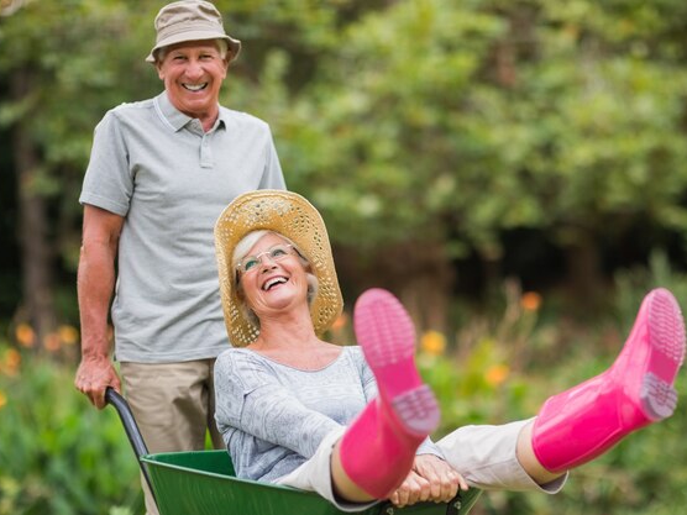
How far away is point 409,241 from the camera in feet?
61.7

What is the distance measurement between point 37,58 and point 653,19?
14.2 feet

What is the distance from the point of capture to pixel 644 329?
4164 millimetres

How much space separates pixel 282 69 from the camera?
46.2 feet

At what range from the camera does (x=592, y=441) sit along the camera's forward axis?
422 centimetres

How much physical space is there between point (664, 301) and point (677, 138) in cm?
1167

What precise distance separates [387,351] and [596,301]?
2051 cm

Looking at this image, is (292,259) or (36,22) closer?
(292,259)

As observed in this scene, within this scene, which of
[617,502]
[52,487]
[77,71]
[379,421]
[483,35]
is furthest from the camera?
[483,35]

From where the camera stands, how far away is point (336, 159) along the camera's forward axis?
561 inches

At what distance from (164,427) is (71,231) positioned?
14.6m

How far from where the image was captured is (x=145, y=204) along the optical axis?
5.60 m

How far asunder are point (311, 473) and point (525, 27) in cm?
1317

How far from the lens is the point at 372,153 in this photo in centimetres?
1475

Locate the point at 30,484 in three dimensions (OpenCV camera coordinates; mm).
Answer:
(-1326, 963, 9027)

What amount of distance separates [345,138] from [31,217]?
507cm

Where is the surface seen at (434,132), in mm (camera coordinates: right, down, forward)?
(689, -947, 16165)

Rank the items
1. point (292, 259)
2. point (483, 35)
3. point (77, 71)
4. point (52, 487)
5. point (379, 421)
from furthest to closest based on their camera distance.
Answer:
1. point (483, 35)
2. point (77, 71)
3. point (52, 487)
4. point (292, 259)
5. point (379, 421)

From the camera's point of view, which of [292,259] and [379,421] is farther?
[292,259]

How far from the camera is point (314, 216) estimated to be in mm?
5288

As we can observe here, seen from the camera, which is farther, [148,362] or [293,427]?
[148,362]

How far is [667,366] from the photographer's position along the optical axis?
4.13 m

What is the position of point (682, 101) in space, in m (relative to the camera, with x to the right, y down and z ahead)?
(2.65, -1.22, 16.63)
